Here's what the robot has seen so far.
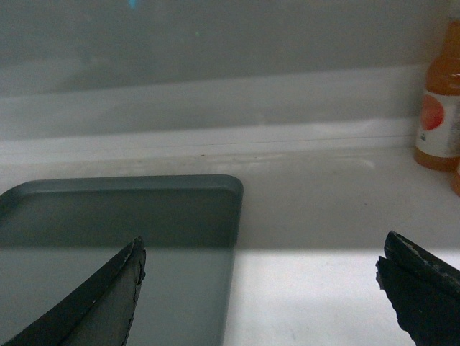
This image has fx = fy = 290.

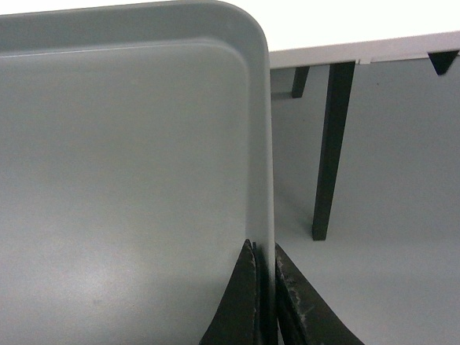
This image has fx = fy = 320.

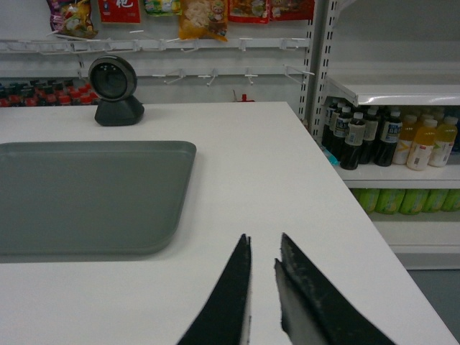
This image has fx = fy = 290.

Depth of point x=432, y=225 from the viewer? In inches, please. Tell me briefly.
Estimated at 47.0 inches.
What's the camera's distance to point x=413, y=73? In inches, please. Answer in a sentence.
The camera is 46.1 inches from point x=413, y=73.
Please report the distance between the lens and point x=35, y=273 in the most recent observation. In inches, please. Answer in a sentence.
I'd say 10.7 inches.
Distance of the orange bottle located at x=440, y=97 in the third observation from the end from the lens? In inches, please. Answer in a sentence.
Its depth is about 13.1 inches.
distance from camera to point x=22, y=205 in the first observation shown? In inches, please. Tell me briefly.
16.3 inches or so.
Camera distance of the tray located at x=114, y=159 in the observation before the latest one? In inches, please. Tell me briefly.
5.1 inches or so.
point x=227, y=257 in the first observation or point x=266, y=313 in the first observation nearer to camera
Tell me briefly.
Point x=266, y=313 in the first observation, it seems.
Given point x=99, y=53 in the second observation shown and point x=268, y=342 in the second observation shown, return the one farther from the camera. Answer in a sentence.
Point x=99, y=53 in the second observation shown, it's more distant.
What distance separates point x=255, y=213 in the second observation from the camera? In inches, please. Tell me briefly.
Somewhere near 4.1 inches.
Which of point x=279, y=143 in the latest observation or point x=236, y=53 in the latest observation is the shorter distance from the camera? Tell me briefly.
point x=279, y=143 in the latest observation
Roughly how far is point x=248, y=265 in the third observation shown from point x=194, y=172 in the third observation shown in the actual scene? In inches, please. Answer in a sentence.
That's roughly 14.3 inches.
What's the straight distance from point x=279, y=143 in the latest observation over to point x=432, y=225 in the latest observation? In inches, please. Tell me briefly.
Somewhere around 40.6 inches.
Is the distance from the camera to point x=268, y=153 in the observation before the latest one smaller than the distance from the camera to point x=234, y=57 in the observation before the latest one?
yes
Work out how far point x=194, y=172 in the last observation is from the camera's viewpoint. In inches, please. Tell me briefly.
Looks like 17.3 inches.
